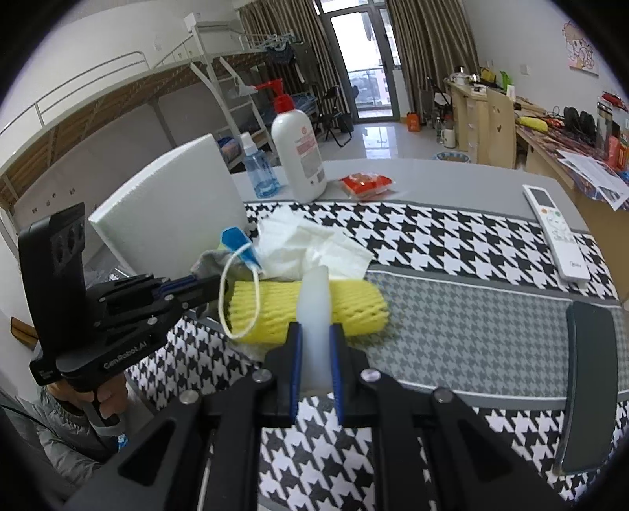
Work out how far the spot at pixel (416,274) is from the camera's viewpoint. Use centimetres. Around 22.6 cm.
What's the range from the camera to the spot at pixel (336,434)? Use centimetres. About 14.5 cm.
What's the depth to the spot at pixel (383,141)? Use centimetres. Approximately 253.6 cm.
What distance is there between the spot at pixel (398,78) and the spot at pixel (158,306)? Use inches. roughly 153.9 in
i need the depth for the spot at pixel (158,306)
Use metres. Its depth is about 0.140 m.
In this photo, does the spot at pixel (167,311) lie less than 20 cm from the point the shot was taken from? Yes.
